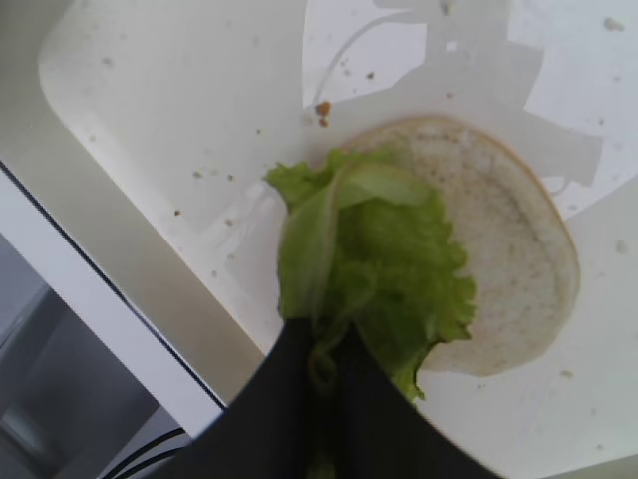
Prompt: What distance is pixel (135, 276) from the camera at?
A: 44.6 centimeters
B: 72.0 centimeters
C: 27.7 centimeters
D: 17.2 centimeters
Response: D

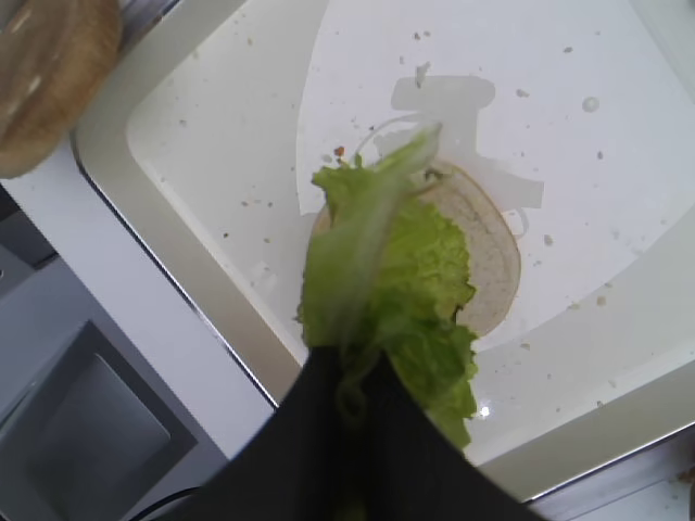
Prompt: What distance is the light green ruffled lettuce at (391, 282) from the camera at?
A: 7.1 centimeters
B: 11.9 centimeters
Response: B

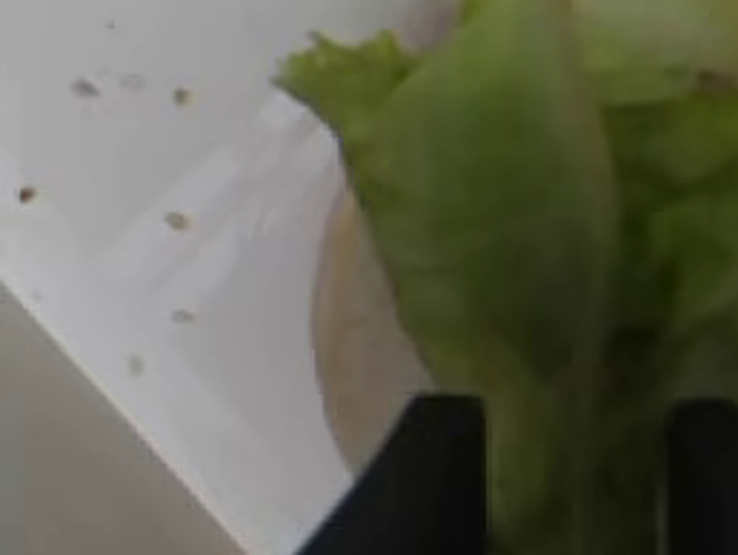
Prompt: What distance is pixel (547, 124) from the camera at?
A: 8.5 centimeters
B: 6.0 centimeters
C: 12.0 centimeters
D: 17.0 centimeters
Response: C

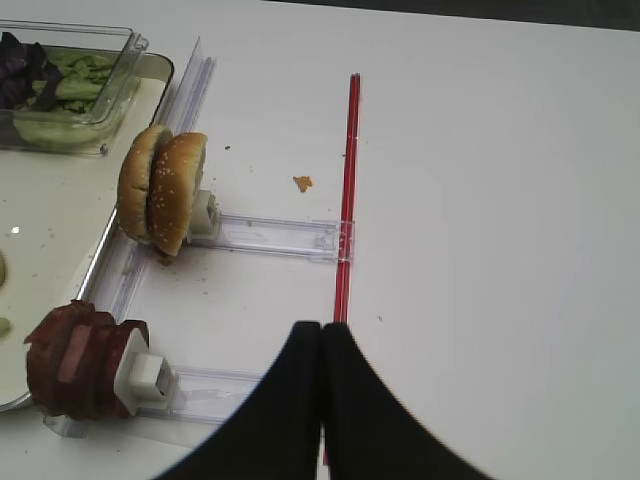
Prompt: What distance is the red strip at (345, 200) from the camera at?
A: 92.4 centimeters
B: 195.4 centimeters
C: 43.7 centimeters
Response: C

